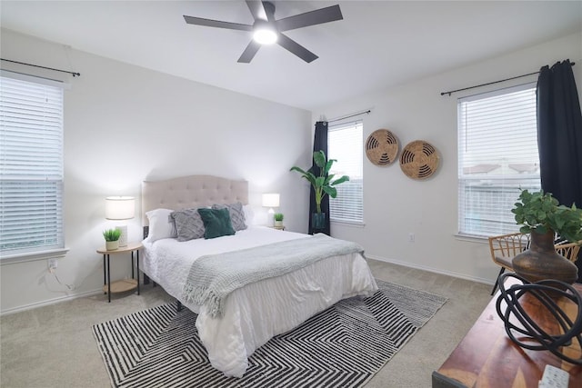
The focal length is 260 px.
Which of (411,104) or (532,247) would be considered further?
(411,104)

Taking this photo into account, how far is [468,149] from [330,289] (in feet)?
8.46

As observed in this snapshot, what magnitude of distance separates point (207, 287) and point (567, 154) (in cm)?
360

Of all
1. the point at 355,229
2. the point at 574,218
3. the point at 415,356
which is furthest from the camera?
the point at 355,229

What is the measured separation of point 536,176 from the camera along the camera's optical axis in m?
2.89

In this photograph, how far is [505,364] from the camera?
73cm

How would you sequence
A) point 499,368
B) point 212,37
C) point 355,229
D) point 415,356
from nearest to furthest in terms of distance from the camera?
point 499,368 < point 415,356 < point 212,37 < point 355,229

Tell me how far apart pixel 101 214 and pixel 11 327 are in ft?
4.00

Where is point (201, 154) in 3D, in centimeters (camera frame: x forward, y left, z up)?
(383, 131, 57)

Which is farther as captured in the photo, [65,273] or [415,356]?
[65,273]

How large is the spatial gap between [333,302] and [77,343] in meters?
2.12

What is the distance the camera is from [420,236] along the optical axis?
3.80 meters

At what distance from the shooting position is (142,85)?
3301 millimetres

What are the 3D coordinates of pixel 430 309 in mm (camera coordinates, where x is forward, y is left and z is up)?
(2574, -1370, -1134)

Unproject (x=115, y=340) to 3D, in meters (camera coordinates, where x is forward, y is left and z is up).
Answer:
(2.09, 1.40, -1.16)

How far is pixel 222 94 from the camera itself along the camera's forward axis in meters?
4.04

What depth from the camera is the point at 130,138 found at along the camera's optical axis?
323cm

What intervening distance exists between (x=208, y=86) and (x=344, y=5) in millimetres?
2364

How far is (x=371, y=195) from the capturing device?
172 inches

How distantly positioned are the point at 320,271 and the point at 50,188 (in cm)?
295

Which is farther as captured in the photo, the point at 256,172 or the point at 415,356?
the point at 256,172

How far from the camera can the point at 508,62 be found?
9.98 ft

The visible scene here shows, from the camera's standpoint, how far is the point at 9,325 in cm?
230
